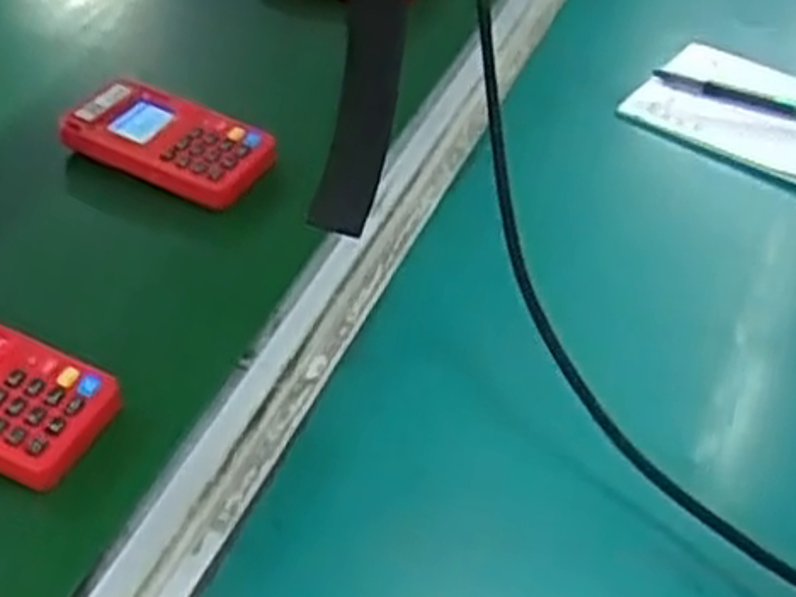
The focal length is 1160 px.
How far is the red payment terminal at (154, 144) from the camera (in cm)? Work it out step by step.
Endpoints: (68, 109), (252, 186)
True size ≈ 11.9 cm
Size in pixels = √((252 − 68)² + (186 − 109)²) = 199 px
Depth = focal length × true size ÷ size in pixels = 1160 × 11.9 ÷ 199 = 69.4 cm
